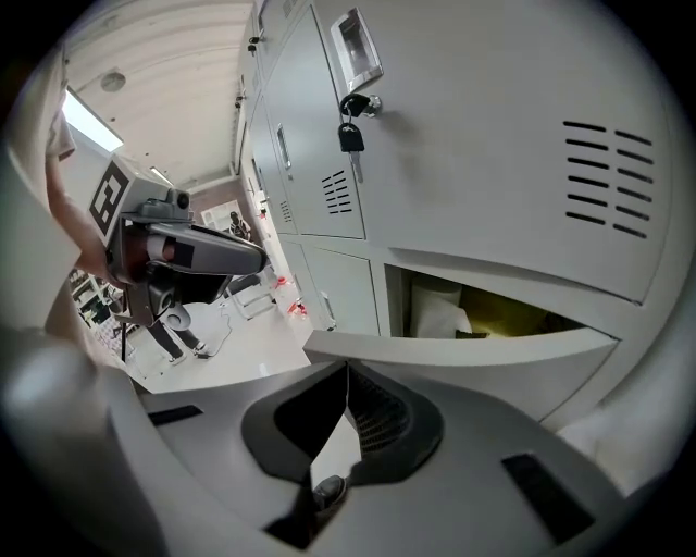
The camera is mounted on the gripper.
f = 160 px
real distance the point at (249, 324) to the point at (332, 222) (meters):
2.28
depth to the point at (415, 221) (meters):
0.14
the point at (332, 222) range from camera (meters):
0.27
proximity winner the point at (363, 231) vs the point at (241, 314):
point at (363, 231)
camera proximity the point at (249, 324) vs the point at (244, 162):
point at (249, 324)
